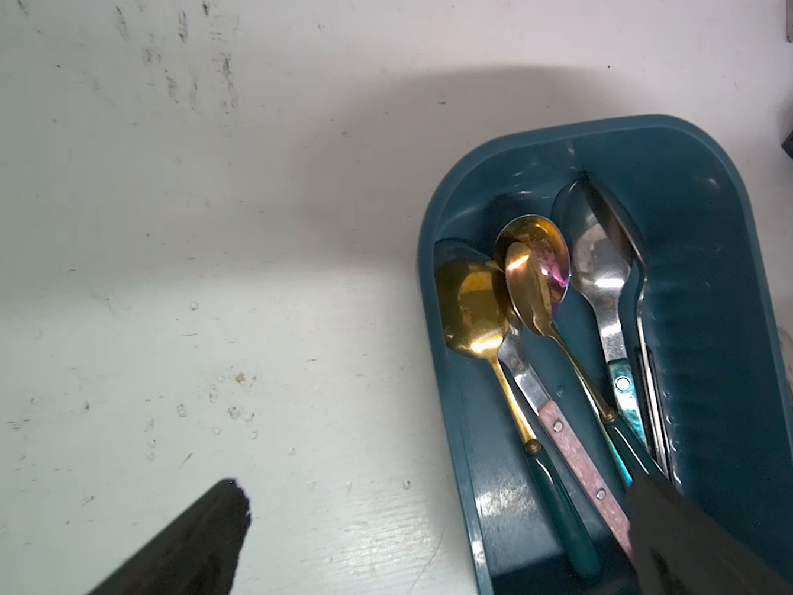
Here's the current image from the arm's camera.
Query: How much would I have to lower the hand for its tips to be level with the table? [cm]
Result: Approx. 11.7 centimetres
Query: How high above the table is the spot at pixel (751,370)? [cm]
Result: Approx. 5.5 centimetres
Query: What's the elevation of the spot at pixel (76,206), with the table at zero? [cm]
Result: Approx. 0.0 centimetres
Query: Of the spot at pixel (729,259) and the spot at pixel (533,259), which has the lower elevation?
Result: The spot at pixel (533,259)
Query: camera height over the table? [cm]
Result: Approx. 21.2 centimetres
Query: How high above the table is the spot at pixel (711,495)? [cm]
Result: Approx. 2.2 centimetres
